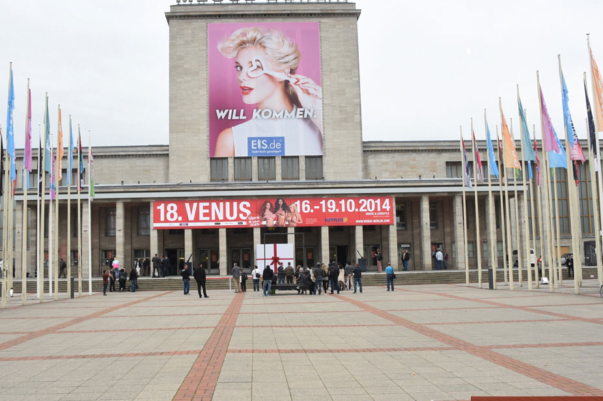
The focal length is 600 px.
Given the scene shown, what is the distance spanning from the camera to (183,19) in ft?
185

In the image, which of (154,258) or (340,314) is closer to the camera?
(340,314)

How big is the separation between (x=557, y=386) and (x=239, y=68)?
164ft

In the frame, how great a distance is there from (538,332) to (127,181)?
1923 inches

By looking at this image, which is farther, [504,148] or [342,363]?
[504,148]

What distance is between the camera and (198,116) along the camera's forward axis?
55.1 meters

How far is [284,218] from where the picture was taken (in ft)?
158

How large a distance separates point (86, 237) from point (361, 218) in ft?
77.3

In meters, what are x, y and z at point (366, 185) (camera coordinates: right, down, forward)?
(5.32, -1.20, 49.36)

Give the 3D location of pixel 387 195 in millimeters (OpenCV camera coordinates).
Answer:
(7011, -405, 49399)

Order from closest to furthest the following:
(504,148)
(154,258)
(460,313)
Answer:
(460,313)
(504,148)
(154,258)

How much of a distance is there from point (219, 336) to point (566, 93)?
20890mm

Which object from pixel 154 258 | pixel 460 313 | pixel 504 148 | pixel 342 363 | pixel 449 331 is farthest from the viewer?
pixel 154 258

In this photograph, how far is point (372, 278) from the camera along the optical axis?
41.2 m

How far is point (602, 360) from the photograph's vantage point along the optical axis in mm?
10461

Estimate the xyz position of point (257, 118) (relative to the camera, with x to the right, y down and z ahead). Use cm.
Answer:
(-403, -754, 5461)

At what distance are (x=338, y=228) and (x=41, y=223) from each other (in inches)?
1143

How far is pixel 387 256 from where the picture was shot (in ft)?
172

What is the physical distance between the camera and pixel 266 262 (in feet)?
124

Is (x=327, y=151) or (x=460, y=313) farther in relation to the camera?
(x=327, y=151)

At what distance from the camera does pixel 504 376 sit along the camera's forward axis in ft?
30.2

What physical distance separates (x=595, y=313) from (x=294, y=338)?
31.6ft

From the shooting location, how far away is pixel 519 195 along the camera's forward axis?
60578 millimetres
